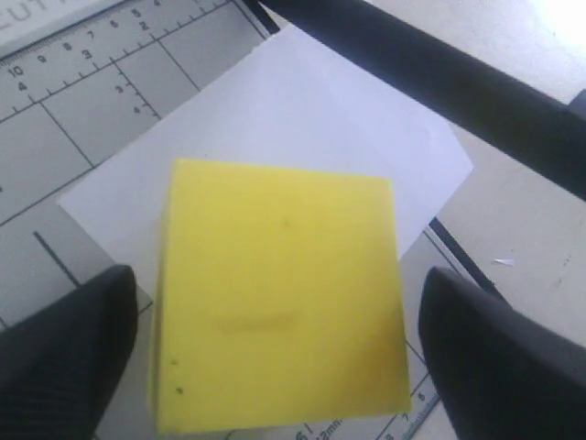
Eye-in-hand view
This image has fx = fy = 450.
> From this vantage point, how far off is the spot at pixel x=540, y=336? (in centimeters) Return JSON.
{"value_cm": 8.1}
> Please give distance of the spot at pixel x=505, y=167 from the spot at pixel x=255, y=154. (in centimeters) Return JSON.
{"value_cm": 15.9}
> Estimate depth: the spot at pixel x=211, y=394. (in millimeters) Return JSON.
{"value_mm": 94}
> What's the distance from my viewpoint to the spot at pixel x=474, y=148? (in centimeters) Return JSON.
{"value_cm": 25.9}
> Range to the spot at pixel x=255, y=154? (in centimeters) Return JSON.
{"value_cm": 18.0}
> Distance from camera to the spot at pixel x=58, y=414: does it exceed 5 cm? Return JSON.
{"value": true}
